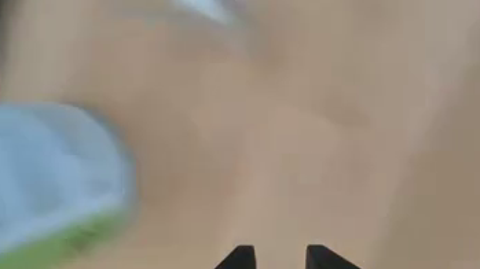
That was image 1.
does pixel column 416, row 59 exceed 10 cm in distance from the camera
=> yes
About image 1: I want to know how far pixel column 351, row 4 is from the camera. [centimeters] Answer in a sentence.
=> Pixel column 351, row 4 sits about 27 cm away.
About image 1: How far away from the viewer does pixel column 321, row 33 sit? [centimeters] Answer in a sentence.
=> I'd estimate 27 cm.
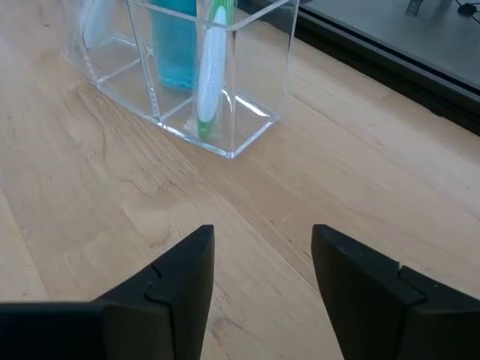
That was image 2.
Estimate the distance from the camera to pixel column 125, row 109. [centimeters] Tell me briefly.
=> Approximately 23 cm.
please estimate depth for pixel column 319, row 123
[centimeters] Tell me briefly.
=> Around 22 cm.
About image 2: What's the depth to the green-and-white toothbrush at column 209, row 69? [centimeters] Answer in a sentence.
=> I'd estimate 19 cm.
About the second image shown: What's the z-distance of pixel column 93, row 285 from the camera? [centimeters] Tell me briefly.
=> 14 cm or so.
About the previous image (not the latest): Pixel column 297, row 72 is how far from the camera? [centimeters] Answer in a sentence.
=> Its depth is about 28 cm.
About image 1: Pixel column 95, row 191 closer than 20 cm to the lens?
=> no
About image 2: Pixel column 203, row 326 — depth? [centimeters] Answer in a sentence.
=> It's about 9 cm away.
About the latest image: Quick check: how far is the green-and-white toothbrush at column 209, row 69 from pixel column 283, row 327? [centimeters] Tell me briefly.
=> Around 14 cm.
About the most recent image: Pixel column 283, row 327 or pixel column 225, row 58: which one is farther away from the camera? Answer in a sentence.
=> Pixel column 225, row 58 is the more distant one.
